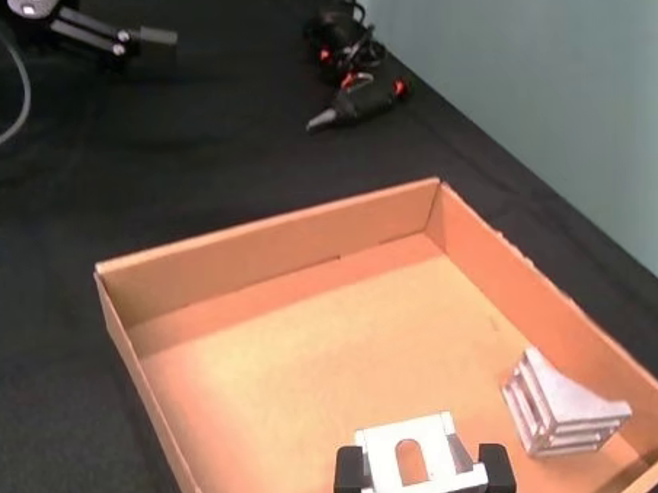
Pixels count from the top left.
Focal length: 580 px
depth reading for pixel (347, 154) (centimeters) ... 43
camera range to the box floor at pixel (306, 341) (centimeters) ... 29
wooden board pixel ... can't see any wooden board
